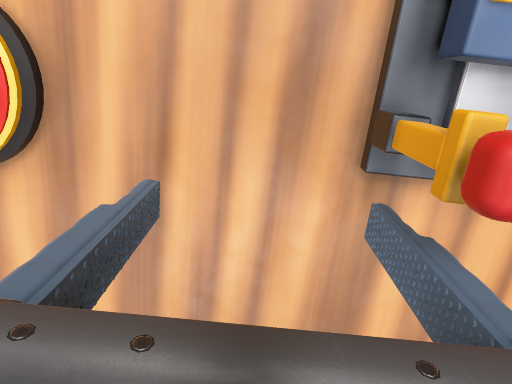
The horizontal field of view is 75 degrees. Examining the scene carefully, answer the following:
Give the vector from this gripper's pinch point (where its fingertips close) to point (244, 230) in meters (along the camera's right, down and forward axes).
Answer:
(-0.014, 0.017, 0.039)

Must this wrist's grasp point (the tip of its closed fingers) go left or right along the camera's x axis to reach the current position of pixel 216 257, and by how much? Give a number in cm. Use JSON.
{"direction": "left", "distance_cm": 3.5}

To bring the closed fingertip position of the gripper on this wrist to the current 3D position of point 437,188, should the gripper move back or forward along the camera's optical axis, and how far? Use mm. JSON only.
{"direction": "back", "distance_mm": 71}

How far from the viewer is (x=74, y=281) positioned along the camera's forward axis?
110 mm

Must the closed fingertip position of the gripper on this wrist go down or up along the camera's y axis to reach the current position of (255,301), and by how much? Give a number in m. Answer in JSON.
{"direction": "down", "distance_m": 0.076}

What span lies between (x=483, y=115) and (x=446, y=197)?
0.03 m

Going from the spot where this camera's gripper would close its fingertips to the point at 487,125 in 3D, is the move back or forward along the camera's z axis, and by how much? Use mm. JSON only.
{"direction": "back", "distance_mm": 85}

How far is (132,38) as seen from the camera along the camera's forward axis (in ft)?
0.68

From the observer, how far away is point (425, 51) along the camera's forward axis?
19.5 cm

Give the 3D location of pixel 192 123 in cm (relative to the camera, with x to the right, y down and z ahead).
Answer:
(-4.2, -4.5, 22.2)

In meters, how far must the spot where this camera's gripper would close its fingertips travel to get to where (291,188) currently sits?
0.04

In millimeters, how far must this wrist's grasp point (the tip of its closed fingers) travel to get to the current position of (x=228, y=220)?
45

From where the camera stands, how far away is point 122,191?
23.8cm

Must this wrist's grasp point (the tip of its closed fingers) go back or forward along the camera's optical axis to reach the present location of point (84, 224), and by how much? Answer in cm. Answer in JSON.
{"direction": "back", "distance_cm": 7.1}

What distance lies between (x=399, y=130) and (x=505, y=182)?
0.09 metres

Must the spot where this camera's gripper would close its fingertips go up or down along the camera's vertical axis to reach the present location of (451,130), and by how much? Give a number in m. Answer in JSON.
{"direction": "up", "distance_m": 0.035}

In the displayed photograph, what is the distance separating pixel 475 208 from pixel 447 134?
39mm

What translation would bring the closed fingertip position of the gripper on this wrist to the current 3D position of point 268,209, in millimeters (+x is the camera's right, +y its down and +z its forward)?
(4, 2, 33)

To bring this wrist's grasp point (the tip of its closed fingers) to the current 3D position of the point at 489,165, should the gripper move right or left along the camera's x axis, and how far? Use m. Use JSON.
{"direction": "right", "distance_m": 0.065}

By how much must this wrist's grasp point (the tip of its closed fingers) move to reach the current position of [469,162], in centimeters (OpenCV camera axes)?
(6.5, -2.1, -9.8)
